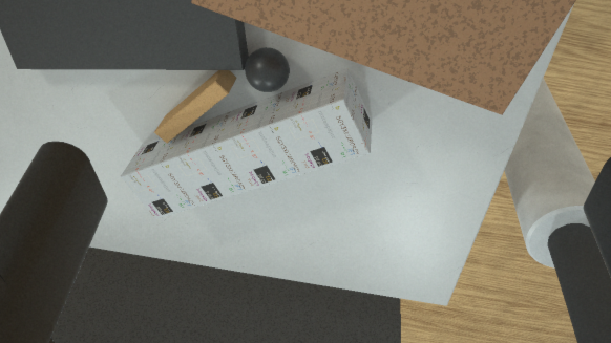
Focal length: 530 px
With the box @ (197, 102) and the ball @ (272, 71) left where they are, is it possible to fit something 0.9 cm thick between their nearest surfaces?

Yes.

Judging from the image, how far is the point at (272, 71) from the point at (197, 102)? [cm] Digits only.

7.9

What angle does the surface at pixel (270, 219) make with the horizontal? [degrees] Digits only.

0

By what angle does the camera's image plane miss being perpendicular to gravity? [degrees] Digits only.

38

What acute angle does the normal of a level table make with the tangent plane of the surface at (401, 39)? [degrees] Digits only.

90

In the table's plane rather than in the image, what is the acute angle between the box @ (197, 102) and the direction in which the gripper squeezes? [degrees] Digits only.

41

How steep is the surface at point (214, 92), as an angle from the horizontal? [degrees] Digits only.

1

